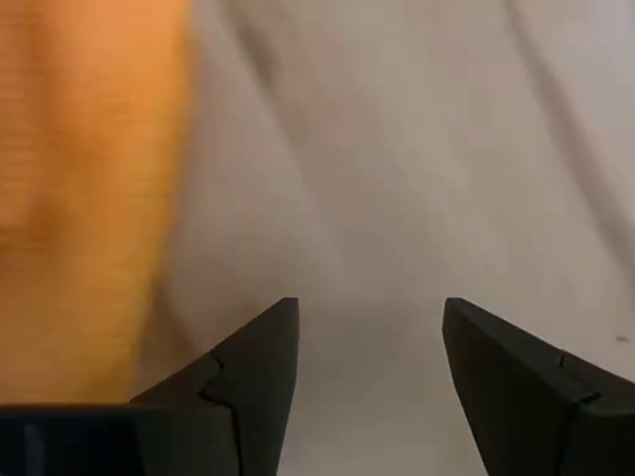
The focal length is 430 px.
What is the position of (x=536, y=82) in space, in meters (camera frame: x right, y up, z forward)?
(0.073, 0.052, 0.139)

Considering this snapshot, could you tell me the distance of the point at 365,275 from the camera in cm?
12.0

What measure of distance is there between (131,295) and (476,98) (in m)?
0.115

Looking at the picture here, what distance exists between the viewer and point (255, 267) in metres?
0.114

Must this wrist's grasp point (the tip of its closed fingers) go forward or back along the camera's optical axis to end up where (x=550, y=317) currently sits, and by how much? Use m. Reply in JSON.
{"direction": "forward", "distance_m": 0.021}

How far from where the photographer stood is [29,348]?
9.8cm

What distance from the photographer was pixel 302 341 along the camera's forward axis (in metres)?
0.114

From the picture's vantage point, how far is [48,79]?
0.345 ft

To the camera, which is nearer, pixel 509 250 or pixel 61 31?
pixel 61 31

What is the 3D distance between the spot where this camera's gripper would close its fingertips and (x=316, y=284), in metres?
0.019

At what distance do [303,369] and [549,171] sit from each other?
100mm

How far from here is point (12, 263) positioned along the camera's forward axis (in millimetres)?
99

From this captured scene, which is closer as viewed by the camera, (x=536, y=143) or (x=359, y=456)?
(x=359, y=456)

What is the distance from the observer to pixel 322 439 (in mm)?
112

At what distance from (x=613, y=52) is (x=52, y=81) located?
17.7cm

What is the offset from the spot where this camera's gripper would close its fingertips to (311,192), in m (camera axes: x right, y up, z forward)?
(-0.017, 0.032, 0.011)

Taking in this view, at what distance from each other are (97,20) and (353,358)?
11.0 centimetres

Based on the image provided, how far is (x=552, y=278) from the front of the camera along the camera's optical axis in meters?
0.132

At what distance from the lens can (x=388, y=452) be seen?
0.377 feet

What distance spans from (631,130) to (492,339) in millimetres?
117

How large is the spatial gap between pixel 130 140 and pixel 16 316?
48 mm

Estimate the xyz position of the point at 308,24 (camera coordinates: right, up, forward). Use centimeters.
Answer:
(-0.2, 6.2, 12.5)

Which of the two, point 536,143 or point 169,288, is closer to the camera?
point 169,288

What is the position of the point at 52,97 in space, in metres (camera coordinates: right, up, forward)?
(-0.063, 0.034, 0.105)

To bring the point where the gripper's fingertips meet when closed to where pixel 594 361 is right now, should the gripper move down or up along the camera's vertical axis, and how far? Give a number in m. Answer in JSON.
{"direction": "down", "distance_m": 0.020}
